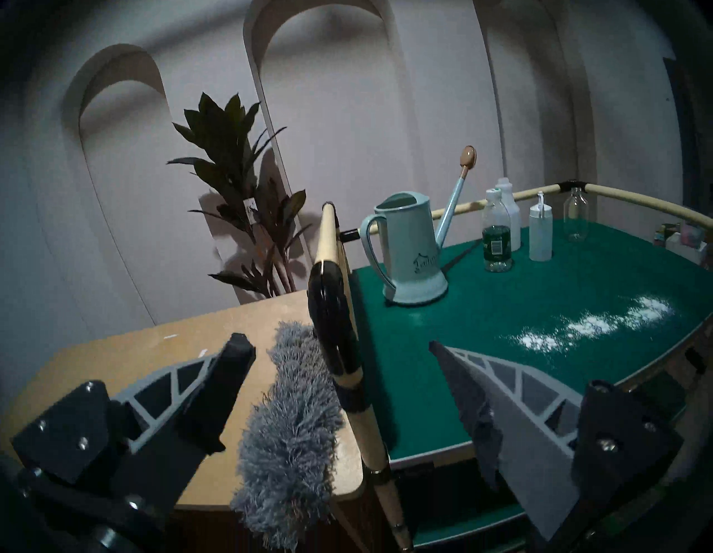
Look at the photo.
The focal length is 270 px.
The actual distance between the spot at pixel [119, 272] and the spot at pixel [285, 252] is close to 1.20 m.
Seen from the camera, the spot at pixel [387, 300] lies at a depth of 0.61 m.
From where the picture was taken, the spot at pixel [418, 308] is about 0.55 m away.
